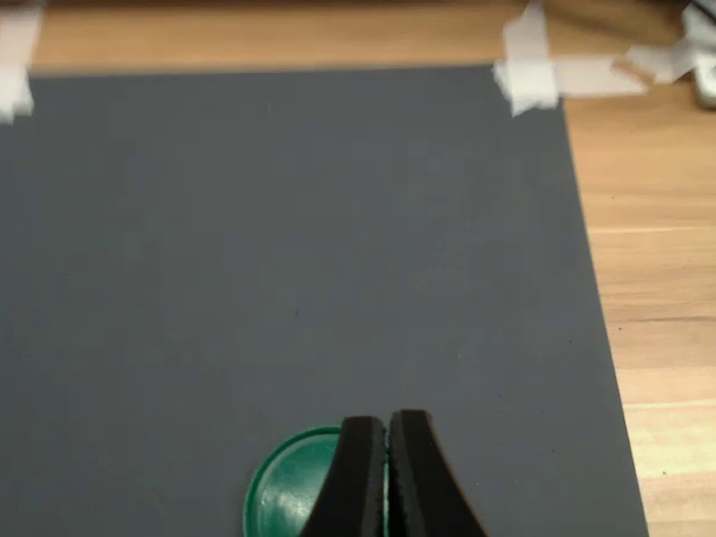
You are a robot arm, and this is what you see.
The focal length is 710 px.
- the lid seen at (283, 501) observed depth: 36 cm
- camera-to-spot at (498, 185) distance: 45 cm
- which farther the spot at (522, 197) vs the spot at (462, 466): the spot at (522, 197)
